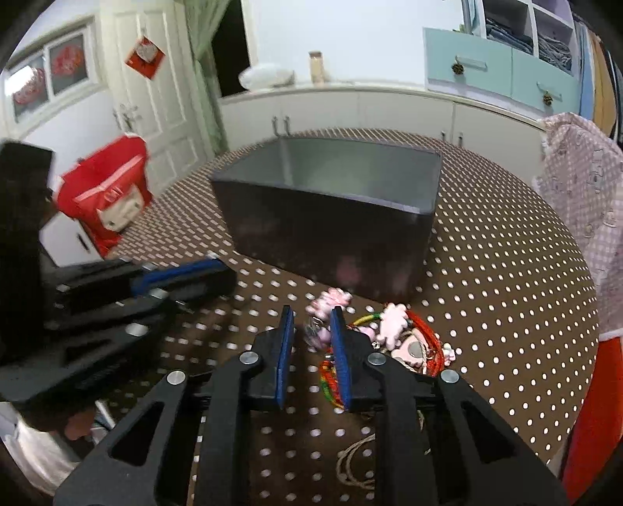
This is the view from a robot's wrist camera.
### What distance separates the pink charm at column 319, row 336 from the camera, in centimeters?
Maybe 12.1 centimeters.

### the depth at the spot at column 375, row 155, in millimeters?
Its depth is about 144 millimeters.

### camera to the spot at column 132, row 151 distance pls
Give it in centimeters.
That's 70.2 centimeters.

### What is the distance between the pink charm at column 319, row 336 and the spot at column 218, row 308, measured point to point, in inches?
Roughly 2.8 inches in a straight line.

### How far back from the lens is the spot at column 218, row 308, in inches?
The spot at column 218, row 308 sits about 5.9 inches away.

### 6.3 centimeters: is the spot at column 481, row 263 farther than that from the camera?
Yes.

